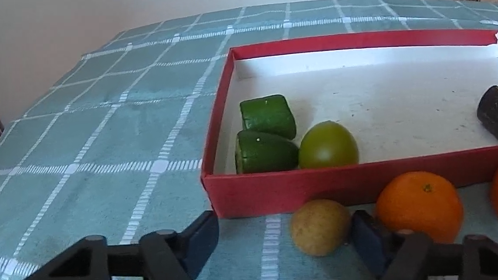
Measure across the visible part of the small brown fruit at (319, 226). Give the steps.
Actual size ~ 2.8 cm
Opposite edges: (314, 257), (324, 199)
Size in pixels = sqrt((324 - 314)**2 + (257 - 199)**2) = 59 px
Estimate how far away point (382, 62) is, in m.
0.32
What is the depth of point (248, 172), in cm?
18.2
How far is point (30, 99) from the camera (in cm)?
74.9
